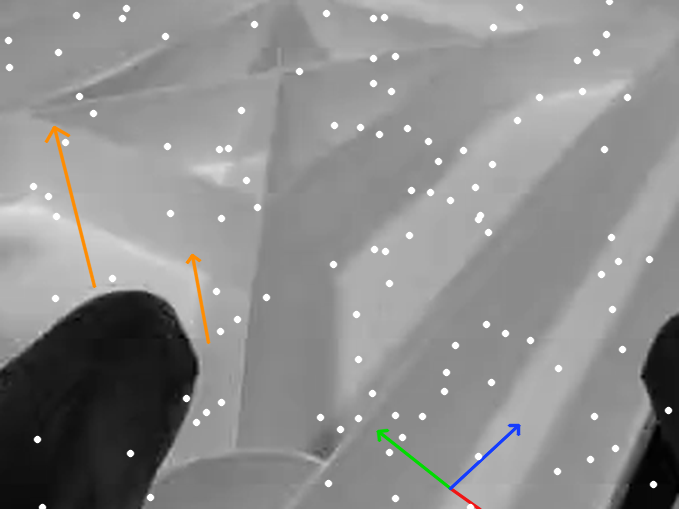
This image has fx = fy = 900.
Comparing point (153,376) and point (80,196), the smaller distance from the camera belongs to point (153,376).
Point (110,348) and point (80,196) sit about 9.2 inches from each other.
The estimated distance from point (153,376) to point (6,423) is 0.8 inches.
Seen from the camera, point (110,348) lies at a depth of 3.5 inches.
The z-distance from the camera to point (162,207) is 11.5 inches.
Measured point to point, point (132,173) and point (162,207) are 0.6 inches apart.
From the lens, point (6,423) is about 3.0 inches away.
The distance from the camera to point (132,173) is 11.7 inches.
